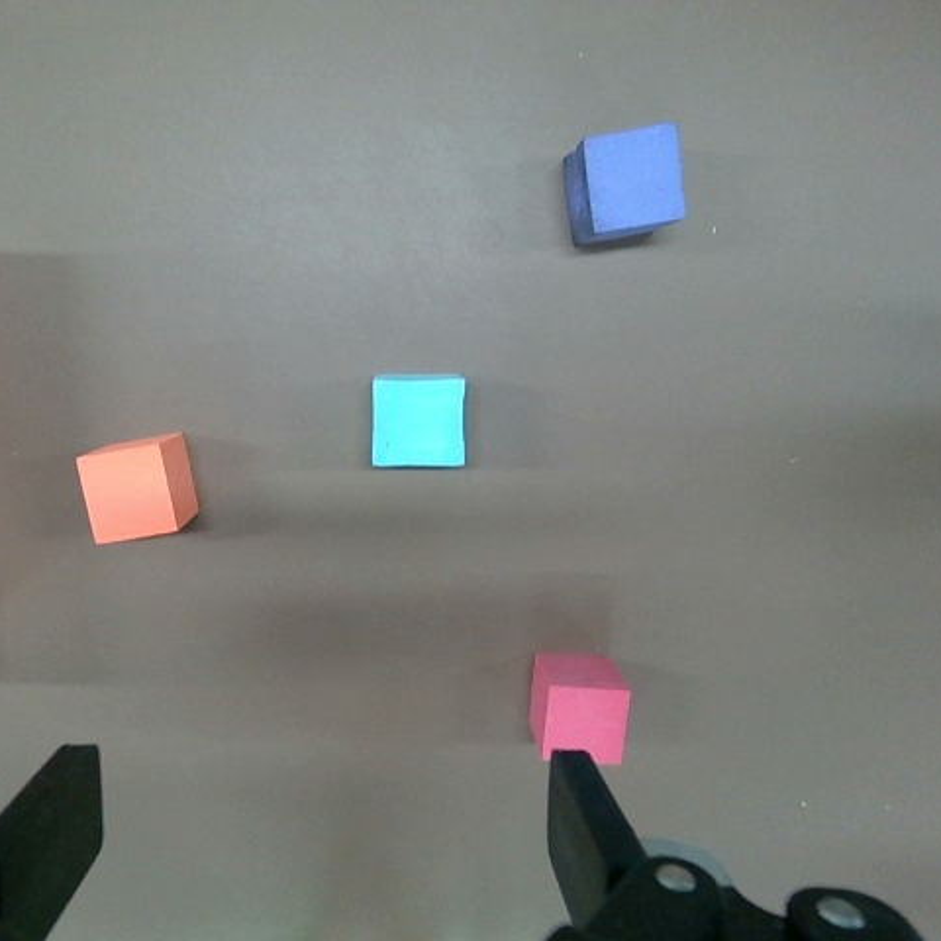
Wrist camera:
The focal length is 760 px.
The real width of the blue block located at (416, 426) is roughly 59 mm.
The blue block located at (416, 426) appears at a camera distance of 502 mm.
